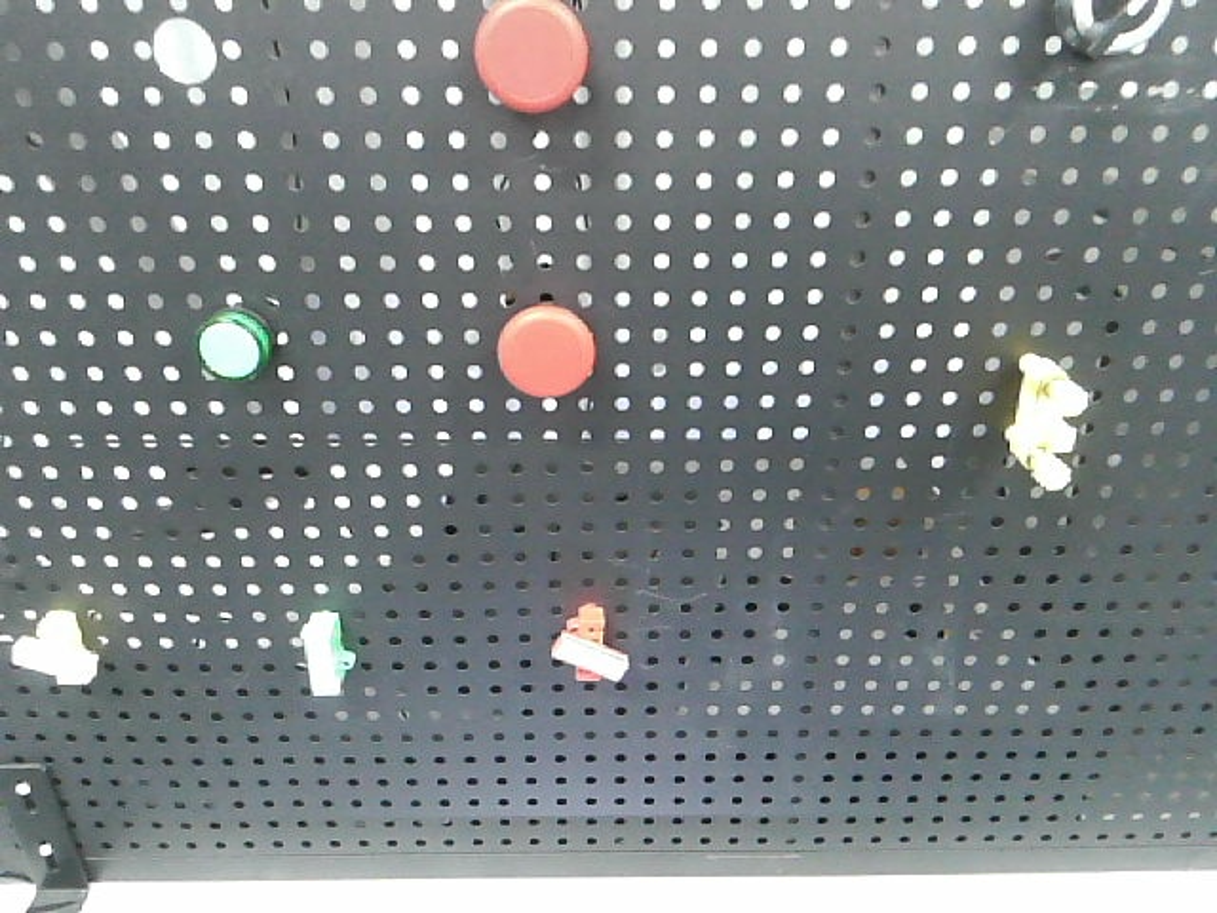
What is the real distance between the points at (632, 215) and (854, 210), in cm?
8.9
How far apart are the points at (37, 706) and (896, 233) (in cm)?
47.6
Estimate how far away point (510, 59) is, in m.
0.32
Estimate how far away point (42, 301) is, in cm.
38.2
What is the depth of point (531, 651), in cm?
46.6
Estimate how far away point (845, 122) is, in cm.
35.9
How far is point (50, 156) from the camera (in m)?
0.36
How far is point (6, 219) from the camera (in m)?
0.37
